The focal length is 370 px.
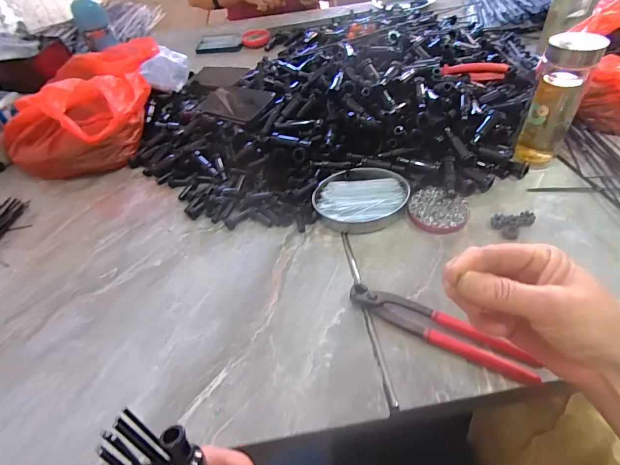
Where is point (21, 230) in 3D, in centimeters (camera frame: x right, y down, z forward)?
(-44.0, -0.3, 56.5)

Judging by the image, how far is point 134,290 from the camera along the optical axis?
0.48 metres

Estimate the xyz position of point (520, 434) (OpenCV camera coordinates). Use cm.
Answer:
(29.6, 28.3, 51.0)

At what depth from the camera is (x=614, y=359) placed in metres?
0.22

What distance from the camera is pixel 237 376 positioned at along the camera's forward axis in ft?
1.26

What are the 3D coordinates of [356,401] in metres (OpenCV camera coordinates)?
(0.045, 0.165, 0.357)

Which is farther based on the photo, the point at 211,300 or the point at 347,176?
the point at 347,176

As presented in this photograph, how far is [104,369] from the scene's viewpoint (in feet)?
1.33

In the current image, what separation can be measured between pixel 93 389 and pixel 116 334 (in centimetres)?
6.1

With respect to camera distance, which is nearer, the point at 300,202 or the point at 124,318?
the point at 124,318

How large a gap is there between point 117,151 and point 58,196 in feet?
0.41

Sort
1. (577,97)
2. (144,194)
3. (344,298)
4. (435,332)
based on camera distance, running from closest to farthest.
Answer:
1. (435,332)
2. (344,298)
3. (577,97)
4. (144,194)

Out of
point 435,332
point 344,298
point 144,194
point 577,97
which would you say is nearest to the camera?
point 435,332

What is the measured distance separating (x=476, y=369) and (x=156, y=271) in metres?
0.40

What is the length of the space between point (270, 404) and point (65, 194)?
52.2 cm

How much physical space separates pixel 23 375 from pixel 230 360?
8.94 inches

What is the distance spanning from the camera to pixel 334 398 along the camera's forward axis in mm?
361

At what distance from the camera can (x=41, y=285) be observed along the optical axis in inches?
19.29

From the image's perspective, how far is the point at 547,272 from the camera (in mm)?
247

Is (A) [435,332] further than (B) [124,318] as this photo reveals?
No

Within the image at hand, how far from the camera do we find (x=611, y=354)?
8.59 inches

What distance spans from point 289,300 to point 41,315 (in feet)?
1.01

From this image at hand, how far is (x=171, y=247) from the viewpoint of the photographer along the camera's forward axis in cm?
52.0
